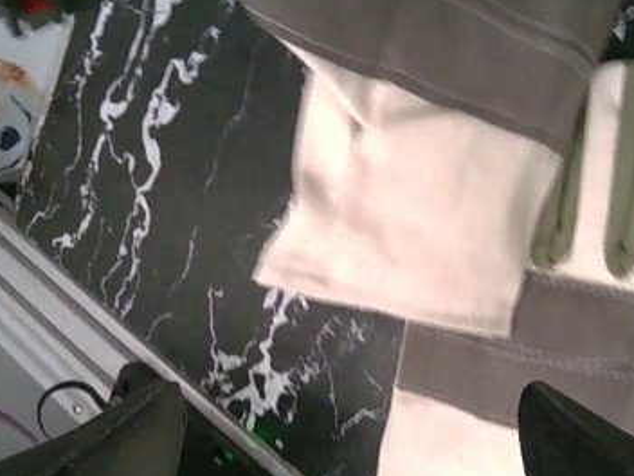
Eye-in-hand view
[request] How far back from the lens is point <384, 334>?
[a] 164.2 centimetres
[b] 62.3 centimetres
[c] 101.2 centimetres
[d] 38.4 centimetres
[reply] d
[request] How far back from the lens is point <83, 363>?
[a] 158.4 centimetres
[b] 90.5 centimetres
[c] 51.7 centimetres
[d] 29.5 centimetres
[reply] c
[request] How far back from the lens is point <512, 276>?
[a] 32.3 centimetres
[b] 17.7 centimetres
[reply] a
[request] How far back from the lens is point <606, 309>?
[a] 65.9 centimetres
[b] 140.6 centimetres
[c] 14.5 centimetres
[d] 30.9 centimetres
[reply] d
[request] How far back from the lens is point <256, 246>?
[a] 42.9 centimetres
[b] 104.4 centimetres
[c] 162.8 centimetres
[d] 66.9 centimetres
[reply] a
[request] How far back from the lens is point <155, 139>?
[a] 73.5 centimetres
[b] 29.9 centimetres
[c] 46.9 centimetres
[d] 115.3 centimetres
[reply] c
